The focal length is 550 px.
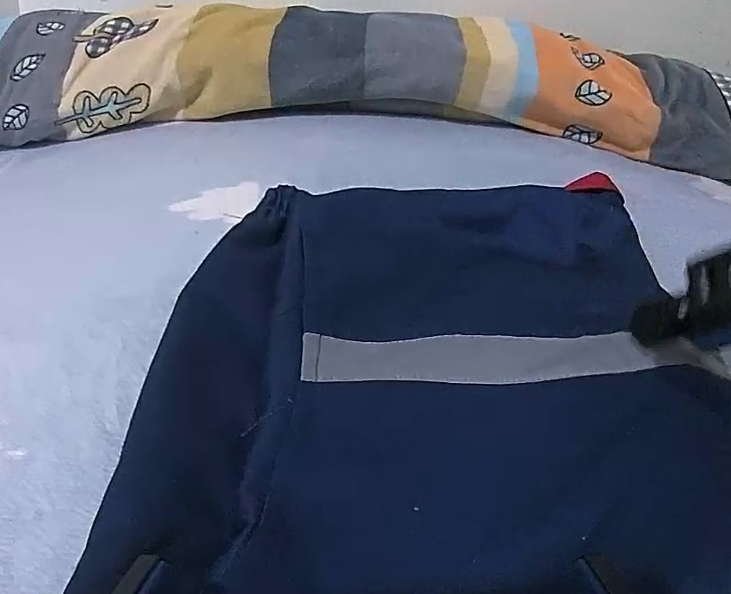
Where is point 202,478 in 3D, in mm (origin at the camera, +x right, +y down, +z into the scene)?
(-44, 47, 136)

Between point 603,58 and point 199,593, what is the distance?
0.698 metres

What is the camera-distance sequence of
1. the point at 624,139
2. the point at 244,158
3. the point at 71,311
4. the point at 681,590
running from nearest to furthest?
the point at 681,590 < the point at 71,311 < the point at 244,158 < the point at 624,139

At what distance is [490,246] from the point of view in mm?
234

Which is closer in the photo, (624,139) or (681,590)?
(681,590)

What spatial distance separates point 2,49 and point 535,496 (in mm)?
780

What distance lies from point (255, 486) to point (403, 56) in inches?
21.06

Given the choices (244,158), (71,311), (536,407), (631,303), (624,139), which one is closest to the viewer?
(536,407)

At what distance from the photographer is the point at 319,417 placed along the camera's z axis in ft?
0.519

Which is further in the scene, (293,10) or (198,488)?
(293,10)

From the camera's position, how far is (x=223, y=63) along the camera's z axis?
0.565 meters

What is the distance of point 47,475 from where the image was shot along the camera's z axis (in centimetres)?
19.8

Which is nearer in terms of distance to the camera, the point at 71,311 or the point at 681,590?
the point at 681,590

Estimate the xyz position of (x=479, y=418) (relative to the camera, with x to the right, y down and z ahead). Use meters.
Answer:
(0.035, 0.037, 0.162)

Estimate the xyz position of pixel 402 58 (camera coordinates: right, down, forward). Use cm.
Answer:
(3.9, -26.7, 56.1)

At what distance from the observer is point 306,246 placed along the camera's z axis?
8.74 inches

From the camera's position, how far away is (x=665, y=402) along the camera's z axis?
0.564 feet

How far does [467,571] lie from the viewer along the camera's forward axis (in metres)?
0.120

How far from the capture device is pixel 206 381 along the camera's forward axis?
16.5 cm

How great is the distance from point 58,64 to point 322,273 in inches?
22.64

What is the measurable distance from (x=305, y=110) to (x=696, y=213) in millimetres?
447

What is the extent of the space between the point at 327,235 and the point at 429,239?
43 millimetres

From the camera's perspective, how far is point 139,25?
1.895 feet
